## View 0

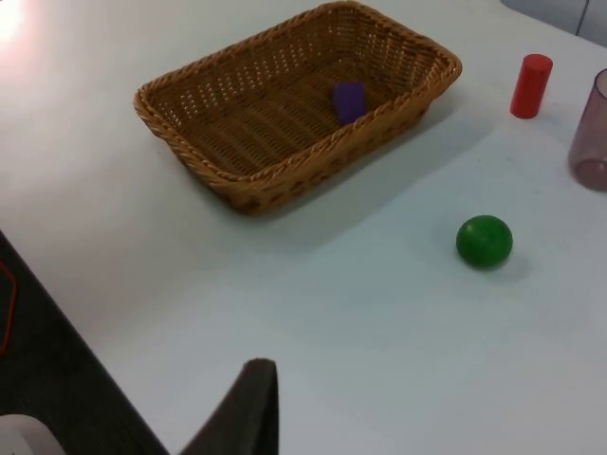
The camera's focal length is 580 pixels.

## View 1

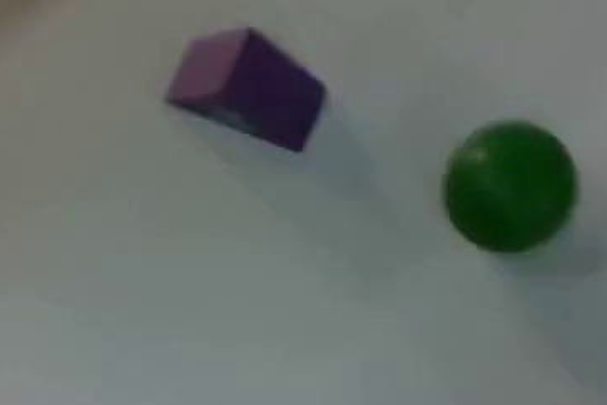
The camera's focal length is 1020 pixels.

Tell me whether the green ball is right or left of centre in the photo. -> right
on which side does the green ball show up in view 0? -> right
